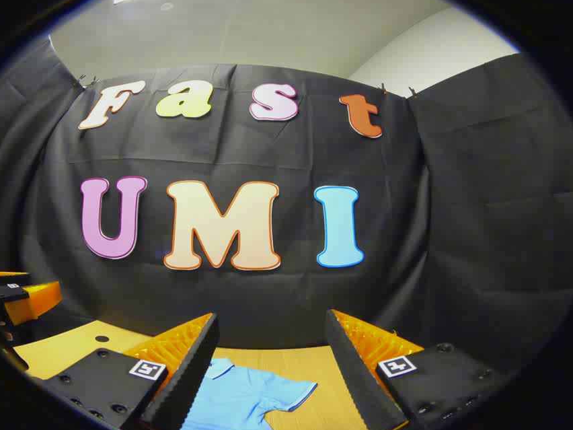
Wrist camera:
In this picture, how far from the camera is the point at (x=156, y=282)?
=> Approx. 21.8in
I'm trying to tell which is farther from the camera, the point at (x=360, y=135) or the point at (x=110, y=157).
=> The point at (x=360, y=135)
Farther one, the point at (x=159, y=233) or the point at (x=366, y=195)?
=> The point at (x=366, y=195)
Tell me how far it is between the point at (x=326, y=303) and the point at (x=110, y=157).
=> Approx. 37.4in
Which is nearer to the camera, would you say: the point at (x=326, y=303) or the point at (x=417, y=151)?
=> The point at (x=326, y=303)
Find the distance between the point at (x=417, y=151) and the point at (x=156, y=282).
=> Approx. 51.8in
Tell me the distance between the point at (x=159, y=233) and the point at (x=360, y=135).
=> Approx. 36.0in
